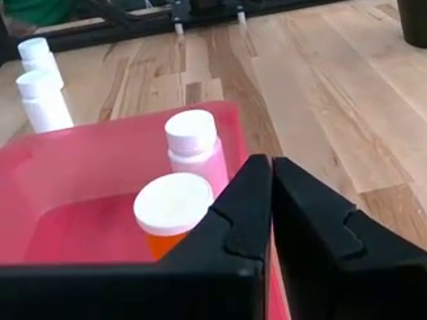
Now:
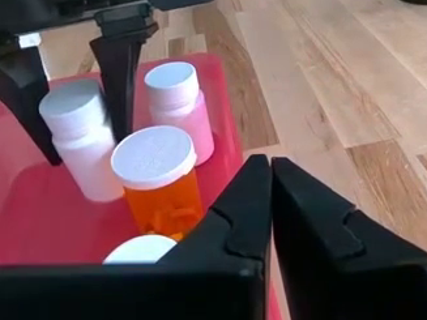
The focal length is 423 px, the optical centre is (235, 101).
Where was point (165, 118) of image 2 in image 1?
[183, 165]
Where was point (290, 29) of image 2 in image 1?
[303, 73]
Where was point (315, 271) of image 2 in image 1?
on the gripper
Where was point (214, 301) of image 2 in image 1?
on the gripper
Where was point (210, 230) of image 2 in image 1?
on the gripper
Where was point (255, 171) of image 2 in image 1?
on the gripper
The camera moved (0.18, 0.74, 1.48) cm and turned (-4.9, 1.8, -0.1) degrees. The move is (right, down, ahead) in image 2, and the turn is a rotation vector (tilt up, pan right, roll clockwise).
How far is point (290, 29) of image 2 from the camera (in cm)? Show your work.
In image 1: (303, 73)
Lens distortion: small
Corrected for the turn = (303, 73) rotated by (4.9, -1.8, 0.1) degrees = (290, 37)
Parallax in y = 37 − 29 = 8 px, too small to triangulate
Depth ≈ 50.5 cm
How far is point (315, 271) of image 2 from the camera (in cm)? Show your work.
In image 1: it moves with the camera, so can't triangulate
Depth ≈ 6.6 cm
